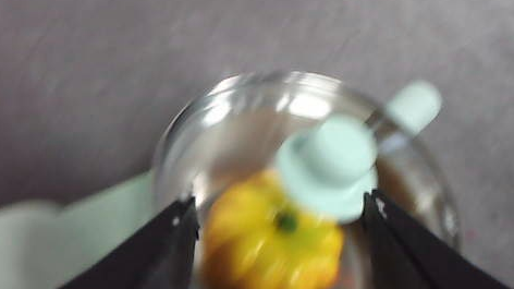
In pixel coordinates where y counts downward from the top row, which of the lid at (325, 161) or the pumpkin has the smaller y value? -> the lid
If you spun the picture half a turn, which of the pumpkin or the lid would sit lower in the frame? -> the lid
